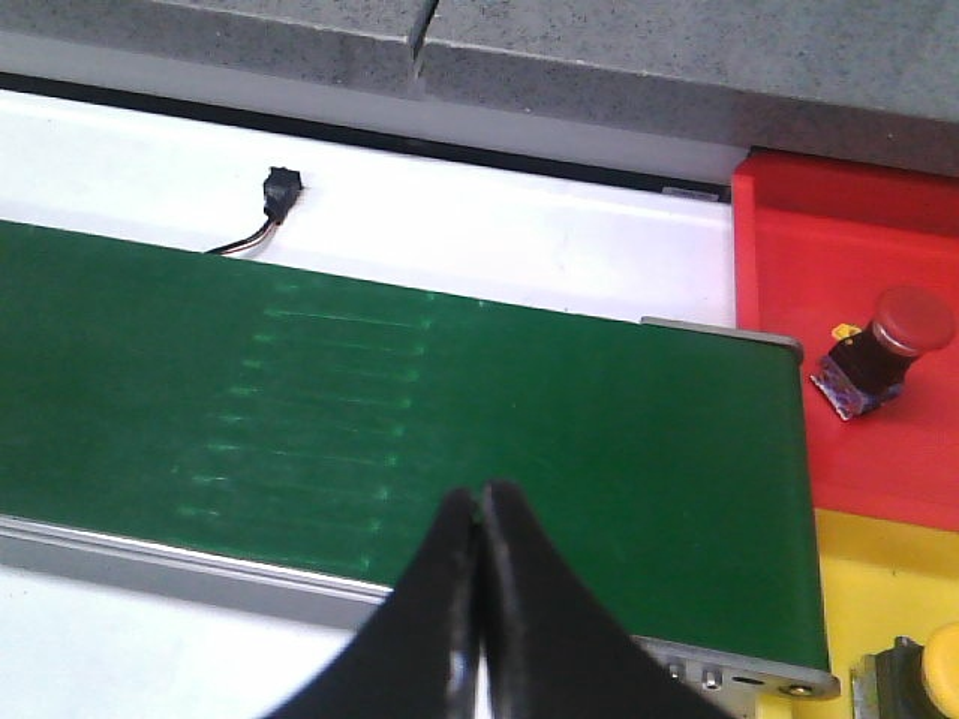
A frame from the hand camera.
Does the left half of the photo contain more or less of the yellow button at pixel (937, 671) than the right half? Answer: Less.
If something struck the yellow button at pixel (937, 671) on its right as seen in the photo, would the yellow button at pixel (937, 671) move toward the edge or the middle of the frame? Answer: The middle.
